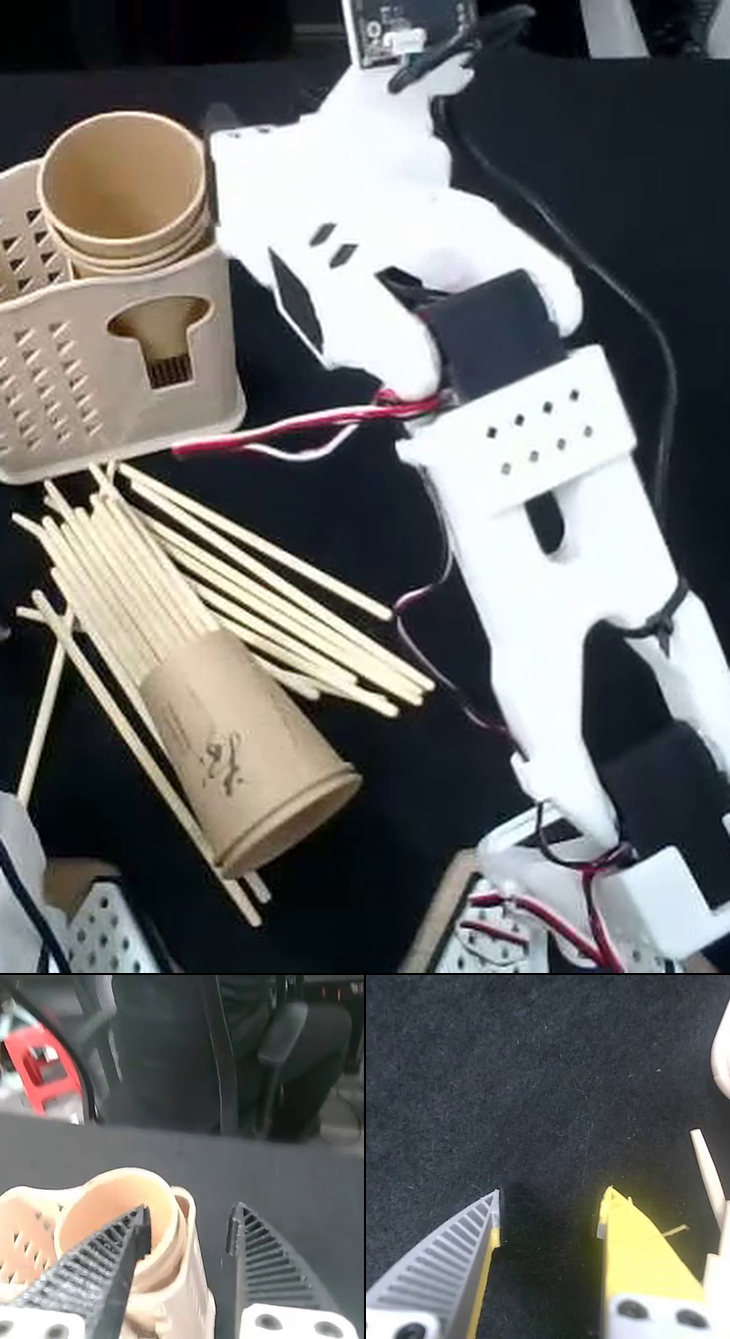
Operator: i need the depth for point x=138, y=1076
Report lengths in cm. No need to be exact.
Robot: Maybe 65cm.
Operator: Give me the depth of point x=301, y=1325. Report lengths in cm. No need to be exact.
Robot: 8cm, roughly.
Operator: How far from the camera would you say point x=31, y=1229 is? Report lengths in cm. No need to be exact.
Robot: 27cm from the camera.
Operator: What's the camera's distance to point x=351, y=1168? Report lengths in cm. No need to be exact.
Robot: The depth is 37cm.
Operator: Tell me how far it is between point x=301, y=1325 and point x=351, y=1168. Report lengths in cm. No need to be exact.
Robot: 33cm
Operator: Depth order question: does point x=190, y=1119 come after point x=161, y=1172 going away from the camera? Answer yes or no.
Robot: yes
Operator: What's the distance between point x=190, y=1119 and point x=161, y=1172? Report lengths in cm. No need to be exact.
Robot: Around 27cm, point to point.
